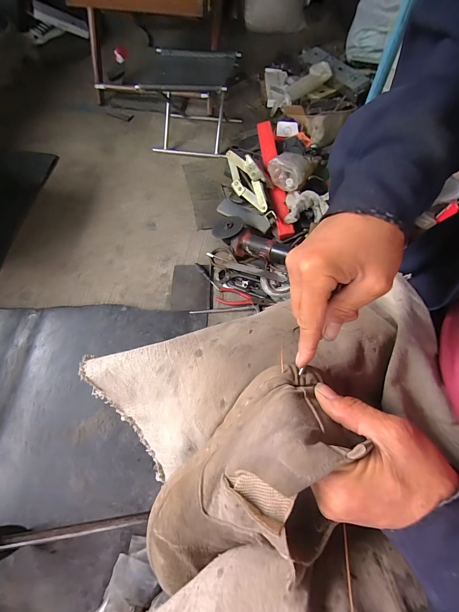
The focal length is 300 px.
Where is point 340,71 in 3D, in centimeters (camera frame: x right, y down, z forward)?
(36.6, -77.2, 97.2)

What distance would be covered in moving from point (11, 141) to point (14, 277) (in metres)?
0.584

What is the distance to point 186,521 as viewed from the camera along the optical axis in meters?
0.256

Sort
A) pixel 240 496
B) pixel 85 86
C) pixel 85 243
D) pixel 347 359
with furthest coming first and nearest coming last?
pixel 85 86, pixel 85 243, pixel 347 359, pixel 240 496

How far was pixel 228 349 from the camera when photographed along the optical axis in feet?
0.985

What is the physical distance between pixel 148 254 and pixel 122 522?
65.9 centimetres

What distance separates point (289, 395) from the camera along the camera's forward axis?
0.785 feet

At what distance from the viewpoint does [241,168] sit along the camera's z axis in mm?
888

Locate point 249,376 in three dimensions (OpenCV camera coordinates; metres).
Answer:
(0.019, 0.068, 0.285)

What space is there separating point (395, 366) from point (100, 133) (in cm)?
123.8

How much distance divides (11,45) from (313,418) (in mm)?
1531

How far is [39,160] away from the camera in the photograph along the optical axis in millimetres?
988

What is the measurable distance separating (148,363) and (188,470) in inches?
4.29

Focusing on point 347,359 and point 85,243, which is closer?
point 347,359

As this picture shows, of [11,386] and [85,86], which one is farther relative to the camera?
[85,86]

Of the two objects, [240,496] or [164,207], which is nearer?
[240,496]

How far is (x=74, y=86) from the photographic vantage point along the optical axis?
3.578ft

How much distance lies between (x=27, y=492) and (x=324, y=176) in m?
1.091

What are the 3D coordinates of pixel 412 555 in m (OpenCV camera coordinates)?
(0.119, 0.162, 0.193)

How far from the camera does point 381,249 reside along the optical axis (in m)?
0.217

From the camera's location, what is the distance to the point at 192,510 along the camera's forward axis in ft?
0.825

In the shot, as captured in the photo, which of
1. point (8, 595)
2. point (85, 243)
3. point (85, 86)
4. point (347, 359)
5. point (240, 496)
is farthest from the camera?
point (85, 86)

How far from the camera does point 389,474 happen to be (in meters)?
0.190
